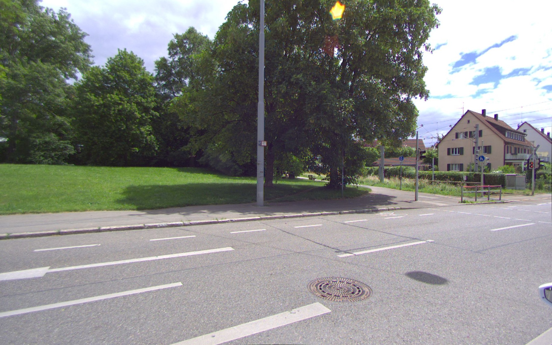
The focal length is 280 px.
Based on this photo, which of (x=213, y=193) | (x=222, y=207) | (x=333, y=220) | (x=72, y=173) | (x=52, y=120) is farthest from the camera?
(x=52, y=120)

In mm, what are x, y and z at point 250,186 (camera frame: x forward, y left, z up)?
(17992, 1770, -747)

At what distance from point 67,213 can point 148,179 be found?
1212cm

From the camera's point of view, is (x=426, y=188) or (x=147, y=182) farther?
(x=426, y=188)

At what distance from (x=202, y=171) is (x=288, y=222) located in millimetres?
25573

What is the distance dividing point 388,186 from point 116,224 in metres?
23.5

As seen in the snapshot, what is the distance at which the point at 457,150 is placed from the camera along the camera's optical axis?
171ft

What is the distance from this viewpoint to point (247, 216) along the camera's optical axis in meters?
9.56

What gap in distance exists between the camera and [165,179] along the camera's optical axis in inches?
828

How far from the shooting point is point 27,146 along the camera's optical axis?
3588cm

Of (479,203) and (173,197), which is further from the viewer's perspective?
(479,203)

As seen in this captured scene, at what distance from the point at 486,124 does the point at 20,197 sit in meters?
59.8

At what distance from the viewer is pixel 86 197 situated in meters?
11.6

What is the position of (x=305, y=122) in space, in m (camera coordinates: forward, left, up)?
(12.44, -1.20, 2.21)

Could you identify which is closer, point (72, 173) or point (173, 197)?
point (173, 197)

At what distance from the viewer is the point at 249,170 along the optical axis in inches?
1412

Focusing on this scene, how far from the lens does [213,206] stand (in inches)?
436

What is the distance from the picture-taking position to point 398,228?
8.05 metres

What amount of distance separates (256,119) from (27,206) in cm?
852

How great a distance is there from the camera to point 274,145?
16.0m

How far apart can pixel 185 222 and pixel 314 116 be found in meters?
6.86

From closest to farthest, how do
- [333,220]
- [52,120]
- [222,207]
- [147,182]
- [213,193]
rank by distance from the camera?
1. [333,220]
2. [222,207]
3. [213,193]
4. [147,182]
5. [52,120]

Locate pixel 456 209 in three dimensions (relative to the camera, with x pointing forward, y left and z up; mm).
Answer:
(12479, -7880, -1494)
